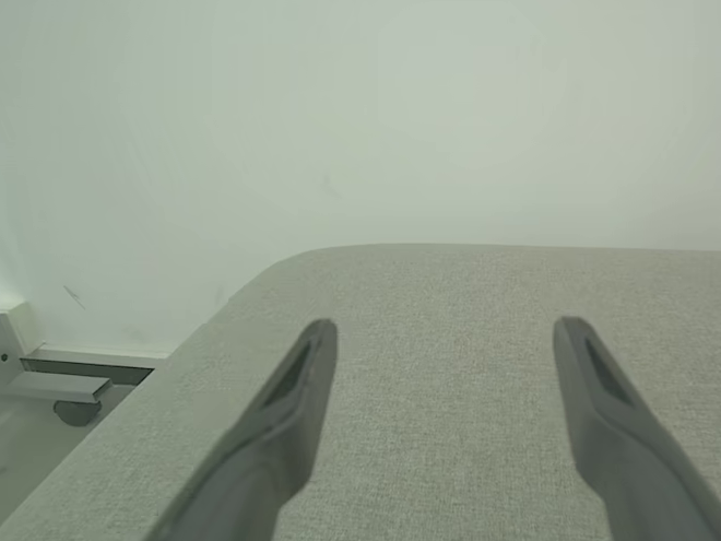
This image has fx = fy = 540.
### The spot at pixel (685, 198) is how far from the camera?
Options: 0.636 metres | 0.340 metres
0.636 metres

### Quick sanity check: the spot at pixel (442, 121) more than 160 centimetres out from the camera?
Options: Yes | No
No

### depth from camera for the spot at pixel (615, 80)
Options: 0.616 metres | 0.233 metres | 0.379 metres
0.616 metres

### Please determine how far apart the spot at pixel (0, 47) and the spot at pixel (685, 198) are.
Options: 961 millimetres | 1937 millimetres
961 millimetres

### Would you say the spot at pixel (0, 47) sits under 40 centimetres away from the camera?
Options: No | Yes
No

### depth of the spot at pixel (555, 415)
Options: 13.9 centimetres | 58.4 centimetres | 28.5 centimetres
28.5 centimetres

